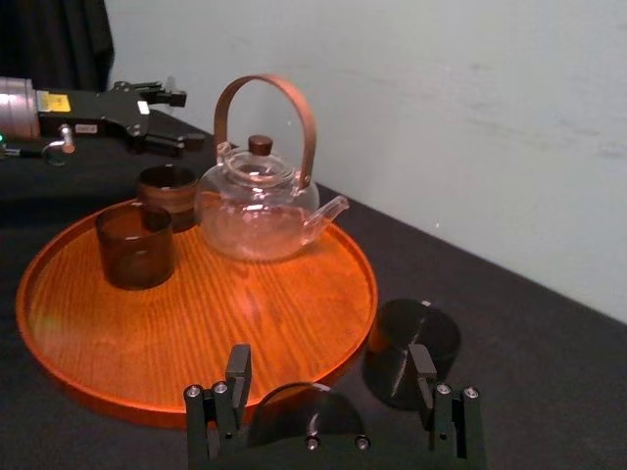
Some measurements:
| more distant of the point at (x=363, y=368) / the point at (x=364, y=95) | the point at (x=364, y=95) |
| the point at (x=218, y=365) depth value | 0.30 metres |
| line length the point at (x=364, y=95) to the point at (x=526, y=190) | 0.25 metres |
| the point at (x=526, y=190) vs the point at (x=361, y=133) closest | the point at (x=526, y=190) |
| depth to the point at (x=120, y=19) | 0.86 metres |
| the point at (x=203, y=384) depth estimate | 0.29 metres |
